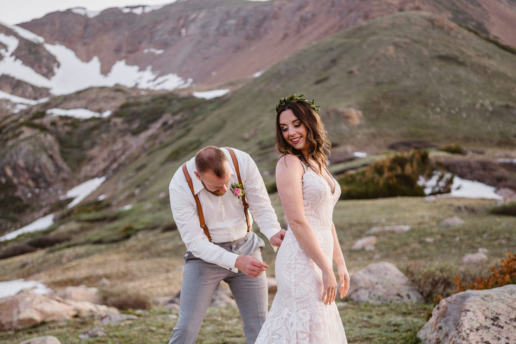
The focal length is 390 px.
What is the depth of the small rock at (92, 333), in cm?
580.9
